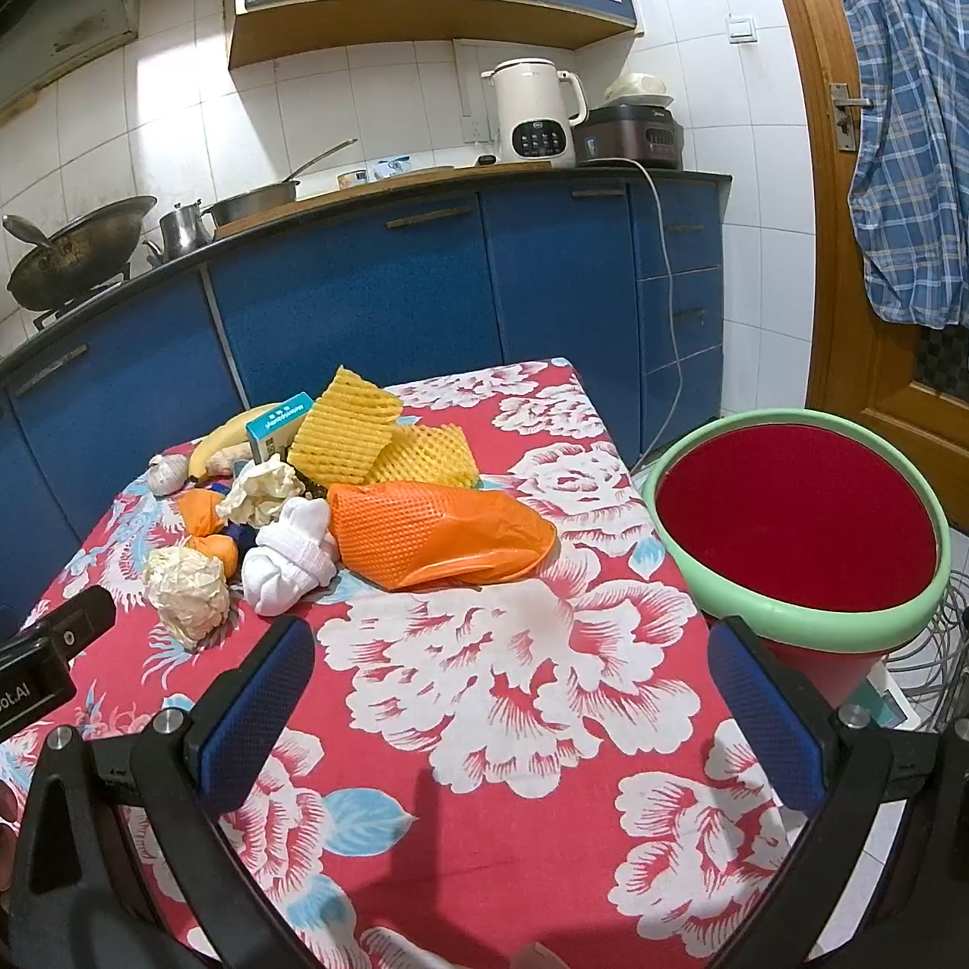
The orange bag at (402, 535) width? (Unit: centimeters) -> Around 5.0 cm
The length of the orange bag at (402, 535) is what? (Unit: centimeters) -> Around 12.1 cm
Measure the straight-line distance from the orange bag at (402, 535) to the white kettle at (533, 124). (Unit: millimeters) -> Around 975 mm
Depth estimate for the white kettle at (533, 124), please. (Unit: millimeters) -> Around 784 mm
